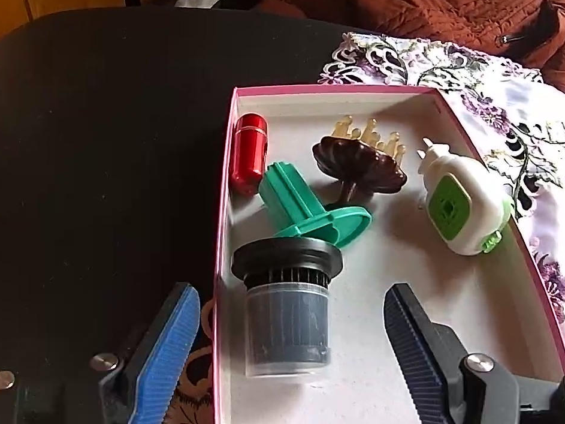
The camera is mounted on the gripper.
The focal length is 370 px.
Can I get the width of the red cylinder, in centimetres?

approx. 2.6 centimeters

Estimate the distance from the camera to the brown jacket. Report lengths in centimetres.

approx. 61.6 centimeters

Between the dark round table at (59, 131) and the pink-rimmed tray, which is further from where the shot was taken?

the dark round table

